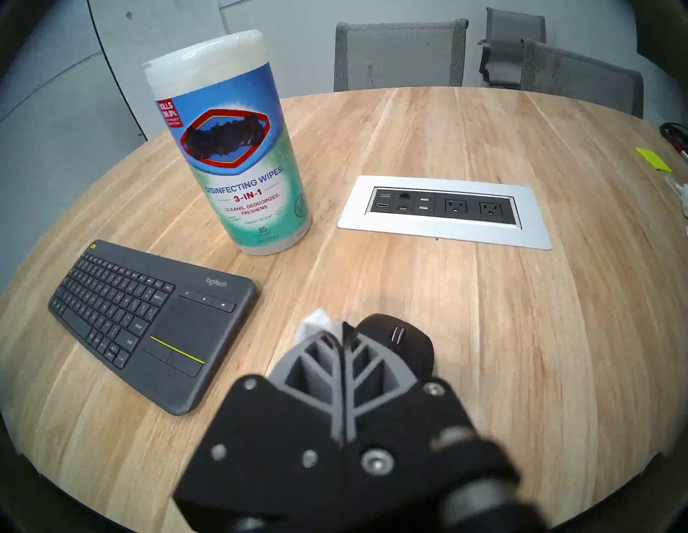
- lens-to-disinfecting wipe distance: 0.178 m.
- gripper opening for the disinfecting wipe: 0.097 m.
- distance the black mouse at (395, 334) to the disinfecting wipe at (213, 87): 0.230 m.
